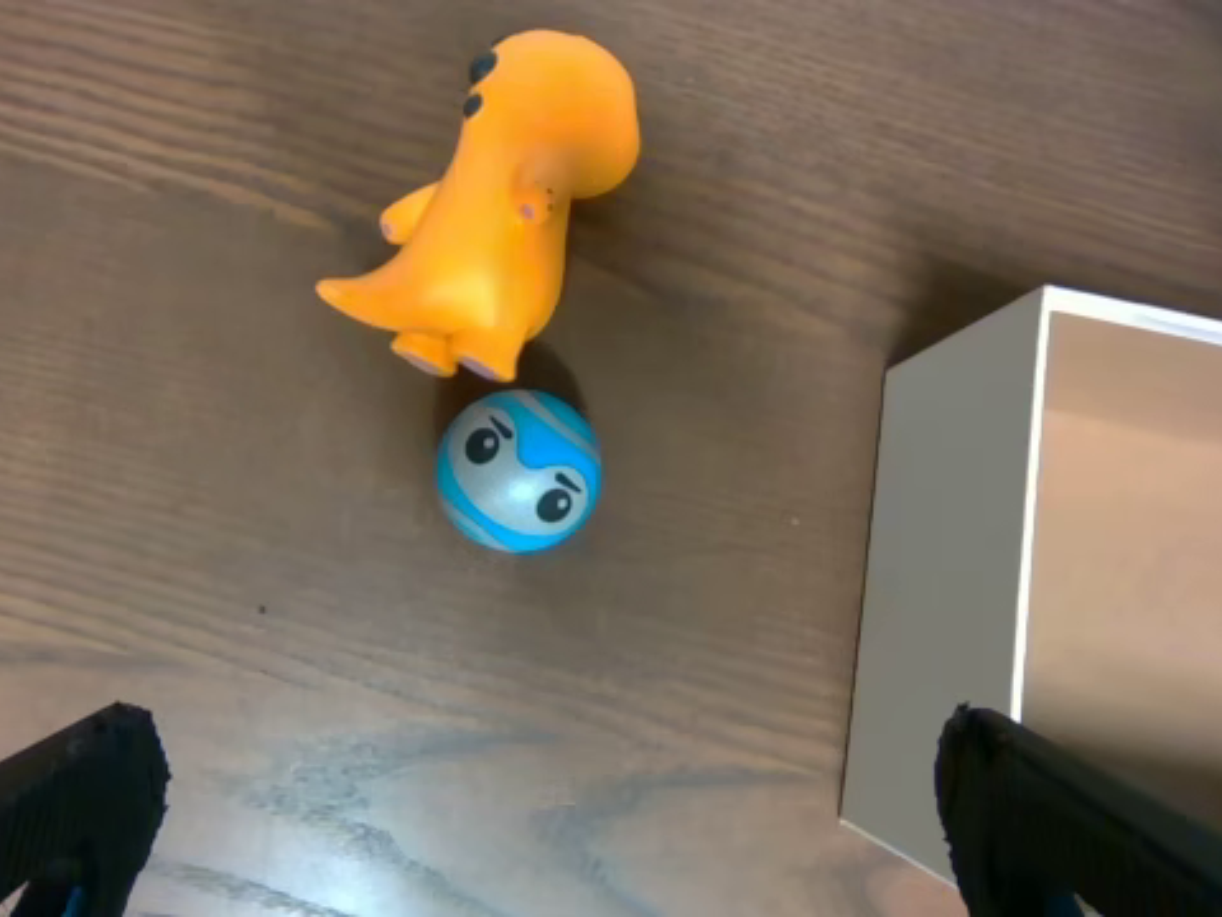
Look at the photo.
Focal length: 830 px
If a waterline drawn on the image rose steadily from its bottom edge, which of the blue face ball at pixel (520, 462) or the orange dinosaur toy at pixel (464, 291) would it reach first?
the blue face ball
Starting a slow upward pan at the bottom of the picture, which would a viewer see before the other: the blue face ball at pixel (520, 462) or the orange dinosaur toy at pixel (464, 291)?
the blue face ball
